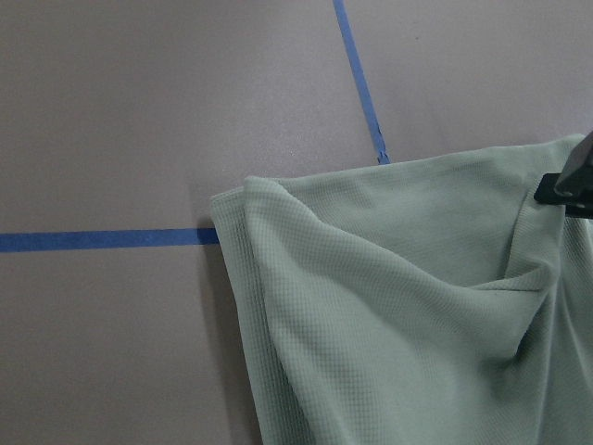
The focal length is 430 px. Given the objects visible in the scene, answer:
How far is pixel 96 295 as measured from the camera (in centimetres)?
21.5

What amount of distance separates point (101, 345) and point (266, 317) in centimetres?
8.2

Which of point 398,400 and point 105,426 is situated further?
point 398,400

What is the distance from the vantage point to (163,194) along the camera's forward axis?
24.8 centimetres

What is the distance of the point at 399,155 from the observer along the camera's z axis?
1.049 feet

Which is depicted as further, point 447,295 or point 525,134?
point 525,134

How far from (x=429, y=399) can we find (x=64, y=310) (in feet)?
0.660

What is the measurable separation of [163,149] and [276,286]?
10.8 centimetres

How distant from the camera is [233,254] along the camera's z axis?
0.791ft

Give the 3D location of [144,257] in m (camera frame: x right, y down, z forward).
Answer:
(-0.082, 0.017, 0.230)

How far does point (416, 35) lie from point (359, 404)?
31.8 cm

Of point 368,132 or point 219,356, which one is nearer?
point 219,356

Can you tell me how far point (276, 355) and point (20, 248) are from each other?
0.455 ft

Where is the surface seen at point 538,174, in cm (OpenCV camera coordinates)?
(20.0, -4.2, 35.6)

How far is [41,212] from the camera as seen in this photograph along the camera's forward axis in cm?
22.2

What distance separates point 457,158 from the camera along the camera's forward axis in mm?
333

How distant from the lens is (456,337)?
265 millimetres

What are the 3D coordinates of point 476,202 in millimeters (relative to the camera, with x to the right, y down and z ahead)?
(134, -17, 323)

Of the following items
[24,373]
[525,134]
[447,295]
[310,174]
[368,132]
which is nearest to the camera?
[24,373]

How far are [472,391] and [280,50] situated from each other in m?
0.268

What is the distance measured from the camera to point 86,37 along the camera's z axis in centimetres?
27.4

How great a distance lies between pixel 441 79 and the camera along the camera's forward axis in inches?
14.68

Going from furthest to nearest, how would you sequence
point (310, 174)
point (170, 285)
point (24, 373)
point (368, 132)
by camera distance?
1. point (368, 132)
2. point (310, 174)
3. point (170, 285)
4. point (24, 373)
